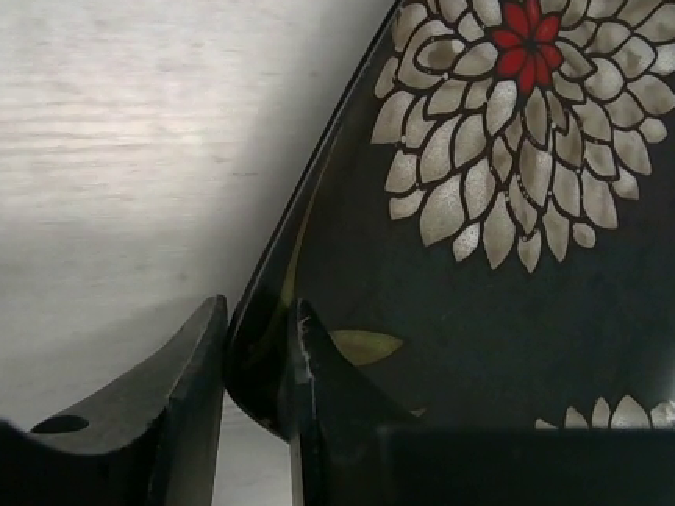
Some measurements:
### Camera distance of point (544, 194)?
17.9 cm

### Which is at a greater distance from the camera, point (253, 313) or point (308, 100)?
point (308, 100)

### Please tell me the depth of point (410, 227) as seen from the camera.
16.3 cm

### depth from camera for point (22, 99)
14.4 cm

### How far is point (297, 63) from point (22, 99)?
7.5 cm

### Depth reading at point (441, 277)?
16.6 cm

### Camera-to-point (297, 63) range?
17.6 cm

